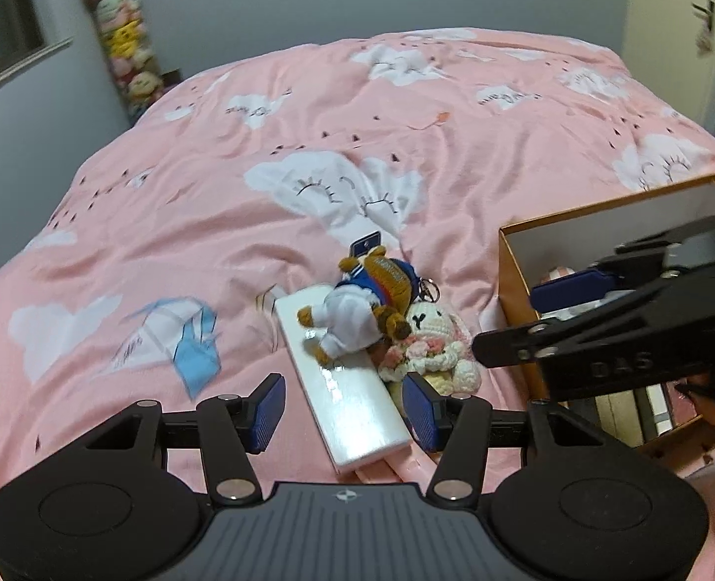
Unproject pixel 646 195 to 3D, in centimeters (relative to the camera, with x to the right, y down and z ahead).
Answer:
(28.5, -9.4, 27.3)

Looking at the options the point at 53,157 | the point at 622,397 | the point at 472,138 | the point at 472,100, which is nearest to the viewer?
the point at 622,397

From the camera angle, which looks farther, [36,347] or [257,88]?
[257,88]

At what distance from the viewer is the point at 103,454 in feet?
0.195

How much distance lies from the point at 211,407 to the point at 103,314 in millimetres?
261

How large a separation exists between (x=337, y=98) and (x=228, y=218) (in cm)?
41.1

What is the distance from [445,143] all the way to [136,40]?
1.916 m

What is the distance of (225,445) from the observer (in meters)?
0.075

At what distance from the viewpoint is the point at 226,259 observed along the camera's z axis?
1.150ft

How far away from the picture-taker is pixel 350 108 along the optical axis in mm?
637

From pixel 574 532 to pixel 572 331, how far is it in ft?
0.308

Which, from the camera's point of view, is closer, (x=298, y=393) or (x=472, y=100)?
(x=298, y=393)

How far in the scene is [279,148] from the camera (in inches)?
21.47

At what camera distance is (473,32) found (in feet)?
3.475

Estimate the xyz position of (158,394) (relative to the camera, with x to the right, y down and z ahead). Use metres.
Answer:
(-0.136, 0.071, 0.222)

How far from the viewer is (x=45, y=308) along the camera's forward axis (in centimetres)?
29.3

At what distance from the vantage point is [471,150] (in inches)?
18.01

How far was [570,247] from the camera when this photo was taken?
13.08 inches

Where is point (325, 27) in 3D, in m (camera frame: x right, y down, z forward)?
(-0.164, -1.432, 1.640)

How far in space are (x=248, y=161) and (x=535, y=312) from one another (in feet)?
1.260

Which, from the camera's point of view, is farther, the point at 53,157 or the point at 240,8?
the point at 240,8

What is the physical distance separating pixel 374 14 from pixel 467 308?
1954 mm

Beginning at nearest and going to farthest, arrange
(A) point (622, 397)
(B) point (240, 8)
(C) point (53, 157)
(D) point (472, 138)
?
(A) point (622, 397) < (D) point (472, 138) < (C) point (53, 157) < (B) point (240, 8)
